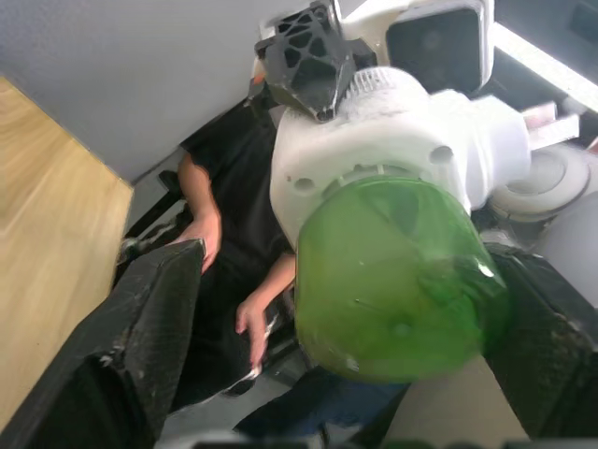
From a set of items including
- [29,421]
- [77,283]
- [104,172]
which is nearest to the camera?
[29,421]

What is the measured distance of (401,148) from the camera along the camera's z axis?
9.4cm

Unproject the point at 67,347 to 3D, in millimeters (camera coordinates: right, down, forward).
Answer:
(-38, 20, 60)

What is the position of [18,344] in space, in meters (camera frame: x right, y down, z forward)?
(-0.243, 0.104, 0.313)

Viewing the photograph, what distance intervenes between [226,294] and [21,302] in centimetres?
61.0

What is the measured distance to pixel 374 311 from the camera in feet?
0.249

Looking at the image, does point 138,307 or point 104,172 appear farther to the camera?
point 104,172

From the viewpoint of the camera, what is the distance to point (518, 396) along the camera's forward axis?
0.242 ft

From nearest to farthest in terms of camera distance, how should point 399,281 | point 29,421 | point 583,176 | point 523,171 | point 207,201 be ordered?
point 29,421
point 399,281
point 523,171
point 583,176
point 207,201

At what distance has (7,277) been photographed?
343 mm

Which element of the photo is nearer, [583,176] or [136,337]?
[136,337]

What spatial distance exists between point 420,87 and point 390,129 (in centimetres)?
2.8

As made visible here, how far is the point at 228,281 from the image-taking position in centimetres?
93.8

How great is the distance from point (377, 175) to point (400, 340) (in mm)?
40

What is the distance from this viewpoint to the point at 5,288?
0.335 m

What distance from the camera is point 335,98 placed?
103 millimetres

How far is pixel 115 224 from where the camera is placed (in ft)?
1.798

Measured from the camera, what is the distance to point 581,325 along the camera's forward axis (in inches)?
2.44

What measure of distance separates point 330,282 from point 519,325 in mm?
39

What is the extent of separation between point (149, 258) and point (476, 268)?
71 millimetres

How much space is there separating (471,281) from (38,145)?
0.590 metres

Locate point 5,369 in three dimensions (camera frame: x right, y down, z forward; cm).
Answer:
(-23.7, 11.7, 29.3)
